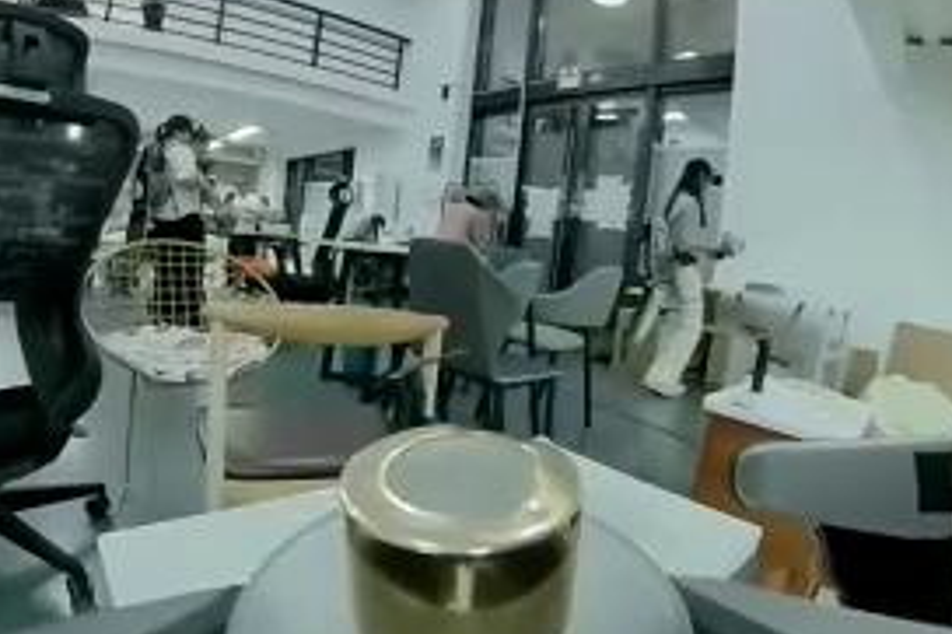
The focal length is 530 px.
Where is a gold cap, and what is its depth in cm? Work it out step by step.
Pixel: (460, 520)
Endpoints: (351, 555), (572, 555)
Apparent size = 572 − 351 = 221 px
Real size ≈ 2.5 cm
Depth = focal length × real size ÷ apparent size = 530 × 2.5 ÷ 221 = 6.0 cm
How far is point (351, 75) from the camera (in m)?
6.024
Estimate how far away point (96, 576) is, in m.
1.010
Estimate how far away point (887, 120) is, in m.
2.863
